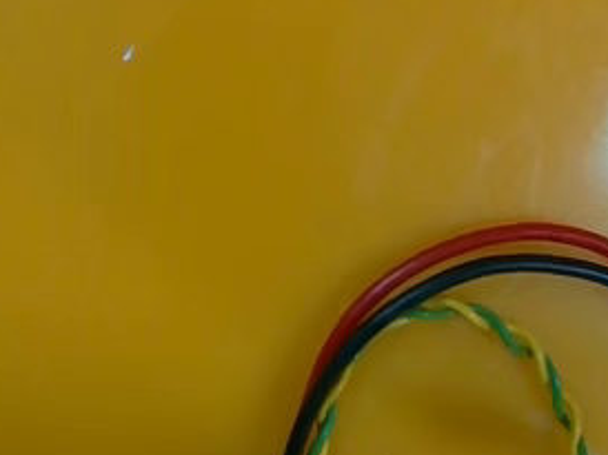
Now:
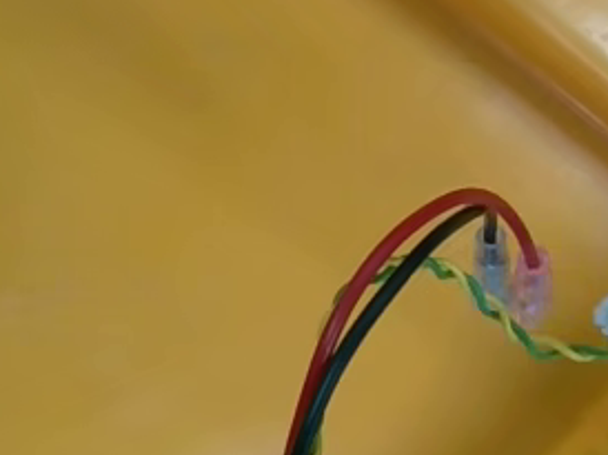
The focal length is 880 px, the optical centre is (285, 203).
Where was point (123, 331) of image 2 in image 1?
out of view
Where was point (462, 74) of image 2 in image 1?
out of view
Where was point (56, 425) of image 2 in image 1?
out of view
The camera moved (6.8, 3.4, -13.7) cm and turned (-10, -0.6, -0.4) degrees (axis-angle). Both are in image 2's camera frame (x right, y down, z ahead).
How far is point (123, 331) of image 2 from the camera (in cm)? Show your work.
Same point in image 1: out of view, so can't triangulate
Depth by eye ≈ 25.8 cm
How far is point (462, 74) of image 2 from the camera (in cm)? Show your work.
Same point in image 1: out of view, so can't triangulate
Depth by eye ≈ 23.8 cm
